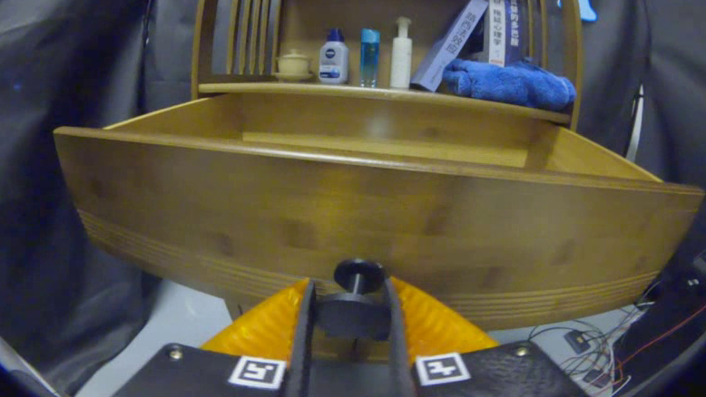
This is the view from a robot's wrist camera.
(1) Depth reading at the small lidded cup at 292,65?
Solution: 22.6 inches
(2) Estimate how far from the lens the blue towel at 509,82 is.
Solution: 12.3 inches
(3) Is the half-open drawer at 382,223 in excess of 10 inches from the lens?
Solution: No
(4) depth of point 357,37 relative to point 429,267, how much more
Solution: 18.1 inches
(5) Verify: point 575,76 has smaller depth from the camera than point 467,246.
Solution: No
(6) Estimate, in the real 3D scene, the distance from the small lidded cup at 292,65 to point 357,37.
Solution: 7.5 inches
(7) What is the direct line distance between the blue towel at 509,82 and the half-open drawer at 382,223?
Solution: 11.9 inches
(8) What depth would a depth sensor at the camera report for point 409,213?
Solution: 5.8 inches
